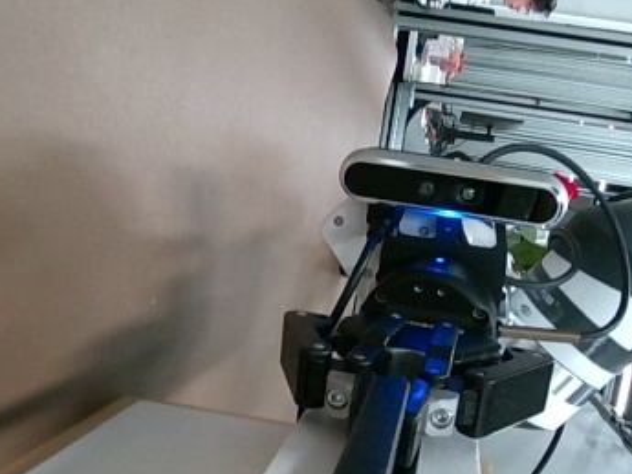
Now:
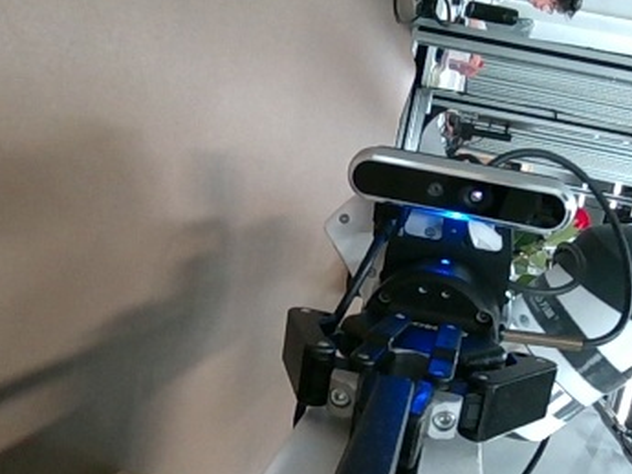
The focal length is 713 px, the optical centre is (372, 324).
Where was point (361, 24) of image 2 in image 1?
out of view
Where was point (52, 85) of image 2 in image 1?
out of view
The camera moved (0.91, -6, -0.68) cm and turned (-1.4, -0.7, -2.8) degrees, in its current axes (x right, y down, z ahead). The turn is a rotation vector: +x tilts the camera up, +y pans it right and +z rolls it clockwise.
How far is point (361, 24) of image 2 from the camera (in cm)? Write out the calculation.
Match in image 1: out of view, so can't triangulate
Estimated depth: about 84.5 cm
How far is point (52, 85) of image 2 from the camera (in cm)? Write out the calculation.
Match in image 1: out of view, so can't triangulate
Estimated depth: about 26.7 cm
